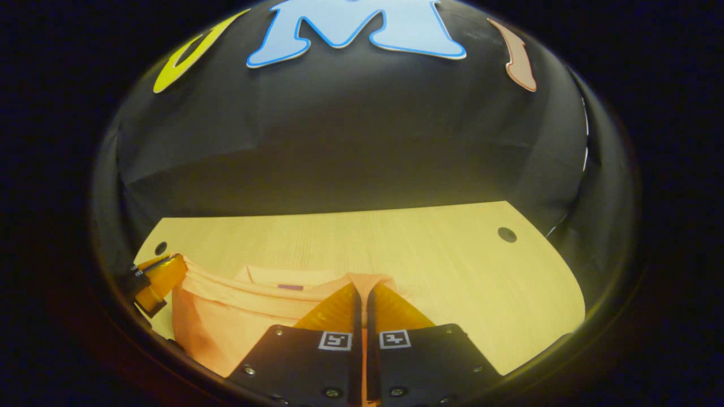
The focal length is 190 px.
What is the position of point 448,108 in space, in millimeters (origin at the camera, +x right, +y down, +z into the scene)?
(147, -193, 238)

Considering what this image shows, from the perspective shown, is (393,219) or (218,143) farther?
(393,219)

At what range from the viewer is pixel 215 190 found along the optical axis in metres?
0.289

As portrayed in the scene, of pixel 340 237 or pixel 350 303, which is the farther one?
pixel 340 237

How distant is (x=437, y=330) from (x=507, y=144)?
44.8 centimetres

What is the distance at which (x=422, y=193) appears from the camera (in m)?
0.366

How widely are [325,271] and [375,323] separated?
187 mm

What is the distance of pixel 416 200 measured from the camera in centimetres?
38.0

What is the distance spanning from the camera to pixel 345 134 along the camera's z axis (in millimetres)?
263

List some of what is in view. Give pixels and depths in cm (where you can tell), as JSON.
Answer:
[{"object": "pale wooden table", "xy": [441, 265], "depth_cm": 26.1}, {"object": "orange polo shirt", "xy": [226, 316]}]

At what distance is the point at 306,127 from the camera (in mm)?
245

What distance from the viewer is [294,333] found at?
6.1cm

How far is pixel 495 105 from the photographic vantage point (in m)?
0.225

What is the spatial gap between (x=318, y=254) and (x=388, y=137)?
0.247 m

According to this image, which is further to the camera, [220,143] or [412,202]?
[412,202]

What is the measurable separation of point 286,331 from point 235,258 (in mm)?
275

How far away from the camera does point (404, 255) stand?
284 millimetres

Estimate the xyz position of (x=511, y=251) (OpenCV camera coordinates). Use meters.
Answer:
(0.309, 0.102, 0.270)
